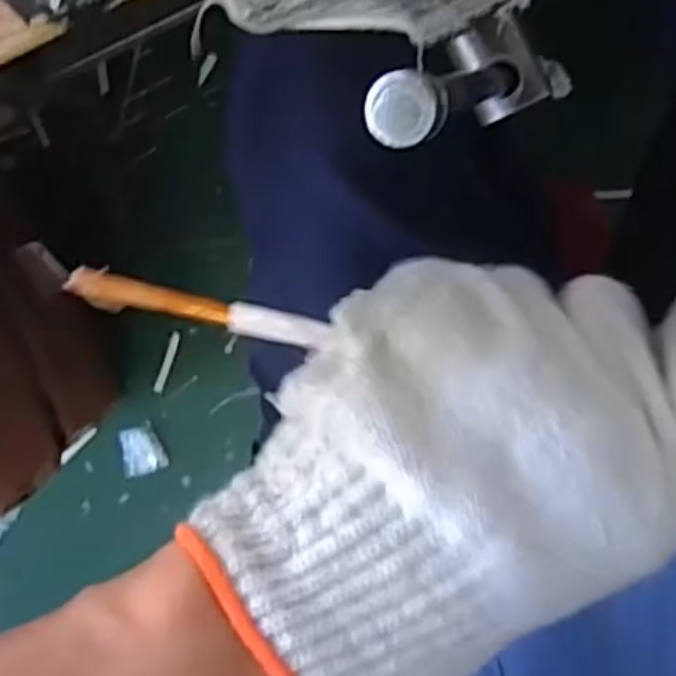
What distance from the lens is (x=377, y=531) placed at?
0.651ft

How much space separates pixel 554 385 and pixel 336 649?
0.074m

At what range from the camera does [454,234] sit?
0.432m

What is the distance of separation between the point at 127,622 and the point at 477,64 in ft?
0.542

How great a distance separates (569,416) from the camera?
0.634 feet

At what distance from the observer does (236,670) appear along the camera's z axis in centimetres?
20.0

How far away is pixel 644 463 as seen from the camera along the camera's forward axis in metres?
0.199

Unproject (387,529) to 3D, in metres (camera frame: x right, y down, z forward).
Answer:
(0.011, 0.041, 0.198)

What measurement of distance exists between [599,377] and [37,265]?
94.0cm

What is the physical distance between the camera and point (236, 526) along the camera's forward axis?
8.10 inches

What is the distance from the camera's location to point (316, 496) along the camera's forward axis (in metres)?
0.203

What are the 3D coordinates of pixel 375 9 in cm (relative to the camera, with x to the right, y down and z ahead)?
(0.9, -7.7, 19.3)

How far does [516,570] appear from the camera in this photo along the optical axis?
19.8 centimetres

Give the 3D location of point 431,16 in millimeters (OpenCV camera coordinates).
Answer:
(23, -78, 199)

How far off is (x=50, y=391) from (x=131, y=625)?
0.833 metres

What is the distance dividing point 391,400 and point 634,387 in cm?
6.0

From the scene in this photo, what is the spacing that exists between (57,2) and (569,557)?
0.256 m

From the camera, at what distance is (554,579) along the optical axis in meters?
0.200
